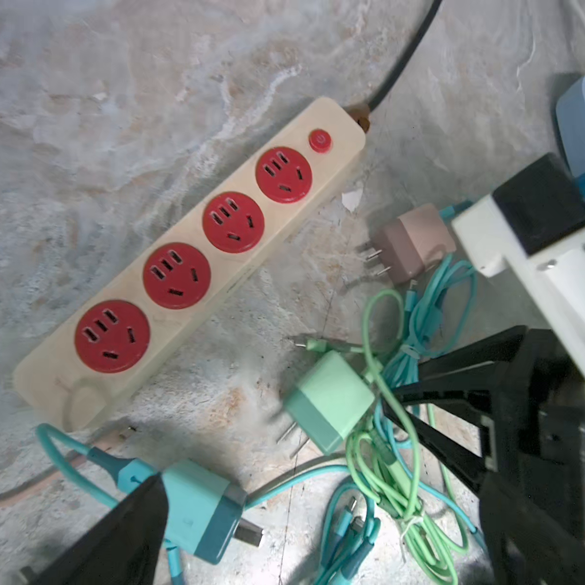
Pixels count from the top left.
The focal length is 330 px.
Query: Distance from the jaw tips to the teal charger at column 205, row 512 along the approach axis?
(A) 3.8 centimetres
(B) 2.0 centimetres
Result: A
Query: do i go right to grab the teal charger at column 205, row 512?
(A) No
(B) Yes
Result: A
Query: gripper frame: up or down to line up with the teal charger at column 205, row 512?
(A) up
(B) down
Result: B
